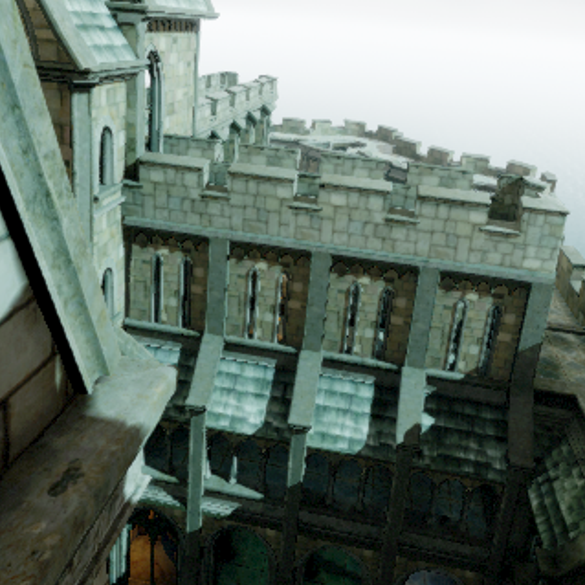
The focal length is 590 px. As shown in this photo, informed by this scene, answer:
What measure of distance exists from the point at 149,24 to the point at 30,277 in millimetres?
17695

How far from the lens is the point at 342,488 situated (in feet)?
72.8

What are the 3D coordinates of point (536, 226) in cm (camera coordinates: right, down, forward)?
(680, -194, 1625)

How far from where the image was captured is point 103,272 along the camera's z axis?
17893 millimetres

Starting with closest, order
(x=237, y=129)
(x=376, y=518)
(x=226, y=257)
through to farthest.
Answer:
(x=226, y=257) → (x=376, y=518) → (x=237, y=129)

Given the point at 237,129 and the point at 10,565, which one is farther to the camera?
the point at 237,129

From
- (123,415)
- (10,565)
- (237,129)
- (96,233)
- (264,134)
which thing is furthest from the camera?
(264,134)

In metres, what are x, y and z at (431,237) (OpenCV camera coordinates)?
(4.02, -1.70, 16.88)

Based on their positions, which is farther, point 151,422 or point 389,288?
point 389,288

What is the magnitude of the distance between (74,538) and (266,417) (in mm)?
17059

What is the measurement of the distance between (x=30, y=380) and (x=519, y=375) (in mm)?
17604

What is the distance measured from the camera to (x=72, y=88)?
14215 mm

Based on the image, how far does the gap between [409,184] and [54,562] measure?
1871 cm

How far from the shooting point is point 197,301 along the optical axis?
19365 mm

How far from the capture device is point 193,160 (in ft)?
57.4

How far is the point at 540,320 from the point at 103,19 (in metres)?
15.1

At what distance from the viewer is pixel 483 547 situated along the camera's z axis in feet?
64.1

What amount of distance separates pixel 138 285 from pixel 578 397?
553 inches

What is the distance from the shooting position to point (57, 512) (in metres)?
2.43

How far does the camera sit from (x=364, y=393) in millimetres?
19228

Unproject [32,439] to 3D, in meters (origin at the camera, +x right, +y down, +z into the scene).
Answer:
(-1.14, 0.61, 2.71)

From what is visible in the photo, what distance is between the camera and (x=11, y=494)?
2.49 meters

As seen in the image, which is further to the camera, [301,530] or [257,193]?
[301,530]
